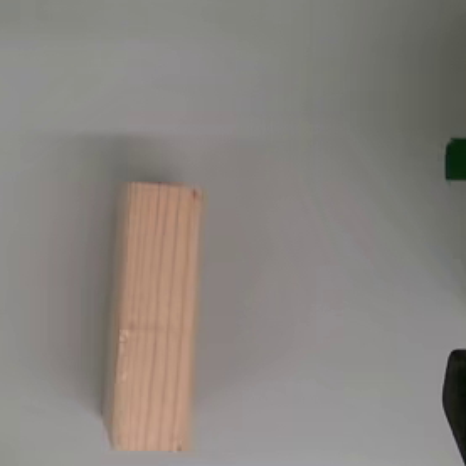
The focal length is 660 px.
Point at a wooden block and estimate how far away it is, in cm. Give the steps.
Location: (155, 286)
Endpoints: (145, 450), (163, 186)
Apparent size = sqrt((163 - 145)**2 + (450 - 186)**2) = 265 px
Real size ~ 12.1 cm
Depth = focal length * real size / apparent size = 660 * 12.1 / 265 = 30.1 cm
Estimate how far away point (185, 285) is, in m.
0.304
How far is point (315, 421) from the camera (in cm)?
37.5
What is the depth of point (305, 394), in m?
0.374
